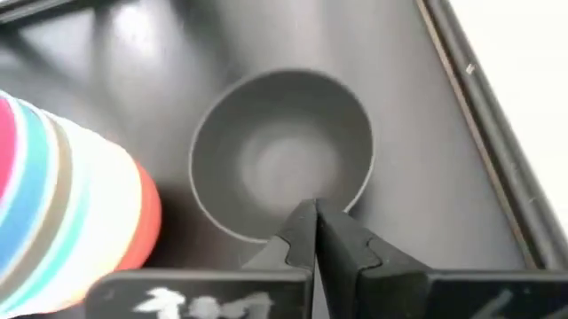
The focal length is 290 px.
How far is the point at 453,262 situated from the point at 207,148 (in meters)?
0.217

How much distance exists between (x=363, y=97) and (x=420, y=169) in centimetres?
9.4

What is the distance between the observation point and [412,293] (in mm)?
39

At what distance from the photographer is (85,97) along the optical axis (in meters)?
0.400

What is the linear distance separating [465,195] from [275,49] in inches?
10.14

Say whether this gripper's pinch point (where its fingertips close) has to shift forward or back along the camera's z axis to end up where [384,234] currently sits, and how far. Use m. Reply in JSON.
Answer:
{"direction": "forward", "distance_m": 0.135}

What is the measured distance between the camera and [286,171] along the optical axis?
0.941ft

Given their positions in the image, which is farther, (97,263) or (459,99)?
(459,99)

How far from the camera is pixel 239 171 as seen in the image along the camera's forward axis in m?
0.273

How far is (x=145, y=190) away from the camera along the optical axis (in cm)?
25.0

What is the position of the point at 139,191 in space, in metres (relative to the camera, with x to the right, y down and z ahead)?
(-0.121, 0.026, 0.242)

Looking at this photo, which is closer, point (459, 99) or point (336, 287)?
point (336, 287)

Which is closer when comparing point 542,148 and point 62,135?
point 62,135

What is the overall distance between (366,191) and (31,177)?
0.786ft

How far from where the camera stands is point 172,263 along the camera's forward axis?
27.7cm

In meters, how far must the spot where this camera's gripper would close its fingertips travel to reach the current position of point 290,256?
0.047

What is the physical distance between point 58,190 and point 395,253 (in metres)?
0.196

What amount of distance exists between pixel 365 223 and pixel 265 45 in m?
0.244

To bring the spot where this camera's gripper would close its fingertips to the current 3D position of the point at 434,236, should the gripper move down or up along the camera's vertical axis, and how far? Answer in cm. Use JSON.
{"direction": "down", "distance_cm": 4.3}

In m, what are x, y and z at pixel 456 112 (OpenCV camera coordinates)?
(0.162, -0.046, 0.270)

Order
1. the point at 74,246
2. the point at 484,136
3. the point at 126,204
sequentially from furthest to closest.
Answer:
the point at 484,136
the point at 126,204
the point at 74,246

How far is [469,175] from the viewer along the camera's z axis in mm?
246

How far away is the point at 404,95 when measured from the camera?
289mm

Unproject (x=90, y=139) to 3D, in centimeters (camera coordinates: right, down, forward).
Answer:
(-14.7, -1.6, 21.8)

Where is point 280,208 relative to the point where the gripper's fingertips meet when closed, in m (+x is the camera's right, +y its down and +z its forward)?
(-0.015, 0.026, 0.163)

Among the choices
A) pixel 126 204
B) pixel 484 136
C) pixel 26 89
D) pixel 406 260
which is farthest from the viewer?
pixel 26 89

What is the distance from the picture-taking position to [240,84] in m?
0.258
